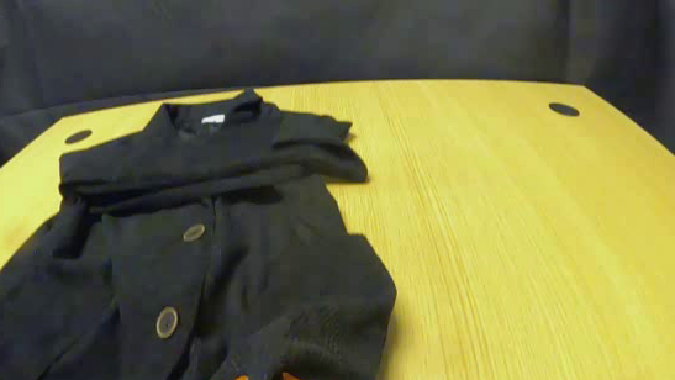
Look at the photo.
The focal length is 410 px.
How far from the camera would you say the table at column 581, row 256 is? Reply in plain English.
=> Looking through the camera, the table at column 581, row 256 is about 0.312 m away.
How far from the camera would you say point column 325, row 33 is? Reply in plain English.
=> Looking through the camera, point column 325, row 33 is about 0.775 m away.
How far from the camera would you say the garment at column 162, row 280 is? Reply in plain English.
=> Looking through the camera, the garment at column 162, row 280 is about 0.265 m away.
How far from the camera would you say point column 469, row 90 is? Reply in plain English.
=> Looking through the camera, point column 469, row 90 is about 0.680 m away.
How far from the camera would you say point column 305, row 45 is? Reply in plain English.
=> Looking through the camera, point column 305, row 45 is about 0.792 m away.
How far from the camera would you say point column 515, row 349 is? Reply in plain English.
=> Looking through the camera, point column 515, row 349 is about 0.237 m away.
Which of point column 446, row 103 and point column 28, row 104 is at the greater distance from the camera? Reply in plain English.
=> Comparing point column 28, row 104 and point column 446, row 103, the more distant object is point column 28, row 104.
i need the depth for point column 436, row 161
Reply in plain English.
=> The picture puts point column 436, row 161 at a depth of 0.459 m.
